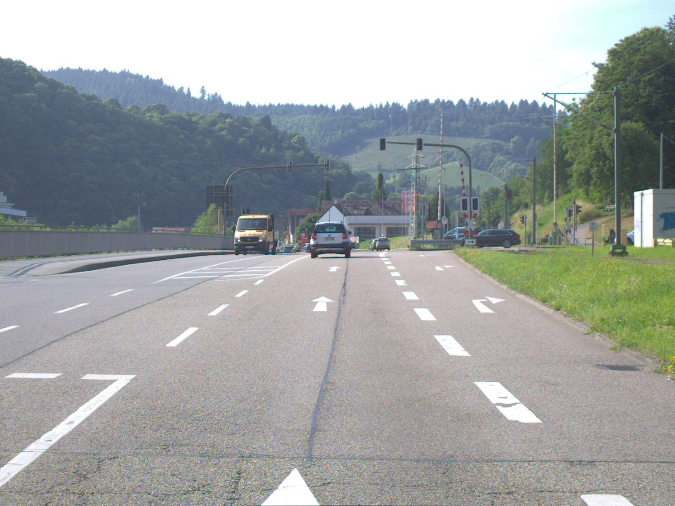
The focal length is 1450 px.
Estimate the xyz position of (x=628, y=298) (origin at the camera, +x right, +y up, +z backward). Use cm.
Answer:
(453, -71, -2250)

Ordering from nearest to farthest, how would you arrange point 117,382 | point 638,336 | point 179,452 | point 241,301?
1. point 179,452
2. point 117,382
3. point 638,336
4. point 241,301

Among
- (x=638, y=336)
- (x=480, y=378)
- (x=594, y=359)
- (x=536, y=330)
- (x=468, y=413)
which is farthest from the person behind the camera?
(x=536, y=330)

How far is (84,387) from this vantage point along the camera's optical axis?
40.6 ft

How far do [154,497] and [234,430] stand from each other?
2.51 metres

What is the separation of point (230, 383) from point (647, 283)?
11456 millimetres

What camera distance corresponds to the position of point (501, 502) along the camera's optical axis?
7864mm

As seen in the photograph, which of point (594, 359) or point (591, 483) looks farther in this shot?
point (594, 359)

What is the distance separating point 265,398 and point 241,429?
1712 millimetres

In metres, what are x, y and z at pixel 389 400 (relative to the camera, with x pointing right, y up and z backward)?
(0.43, -1.21, -11.97)

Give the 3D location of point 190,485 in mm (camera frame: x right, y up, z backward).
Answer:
(-821, -1295, -8093)

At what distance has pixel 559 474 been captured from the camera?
28.5 feet

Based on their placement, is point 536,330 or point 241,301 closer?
point 536,330

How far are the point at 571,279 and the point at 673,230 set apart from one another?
45.3 meters

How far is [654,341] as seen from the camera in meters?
17.4

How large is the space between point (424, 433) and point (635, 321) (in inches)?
371

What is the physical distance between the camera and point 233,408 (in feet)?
37.2

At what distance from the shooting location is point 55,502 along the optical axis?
7549 mm

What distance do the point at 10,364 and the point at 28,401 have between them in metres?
2.77

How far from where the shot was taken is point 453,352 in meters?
16.6

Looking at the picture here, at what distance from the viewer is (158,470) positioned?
27.7 feet

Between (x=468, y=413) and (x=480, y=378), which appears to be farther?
(x=480, y=378)

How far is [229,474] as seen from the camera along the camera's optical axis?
843 cm
